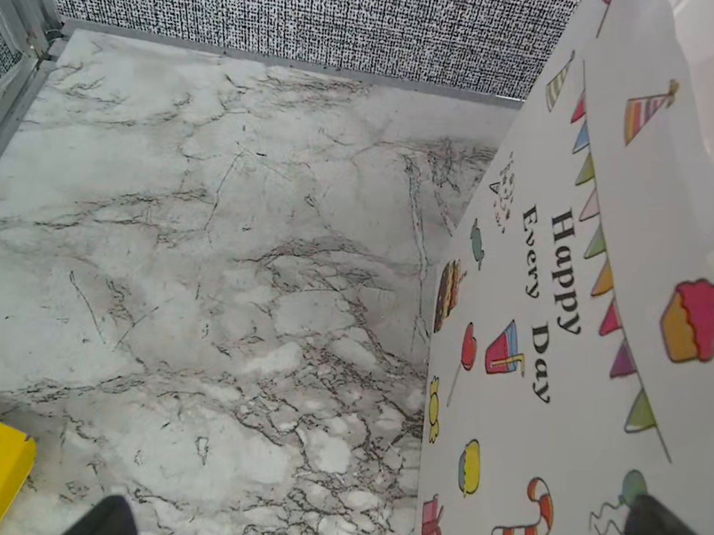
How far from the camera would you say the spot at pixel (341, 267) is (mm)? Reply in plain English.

399 millimetres from the camera.

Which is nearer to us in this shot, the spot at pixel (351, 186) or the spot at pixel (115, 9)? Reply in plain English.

I'd say the spot at pixel (351, 186).

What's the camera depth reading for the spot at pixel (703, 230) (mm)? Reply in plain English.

That's 122 millimetres.

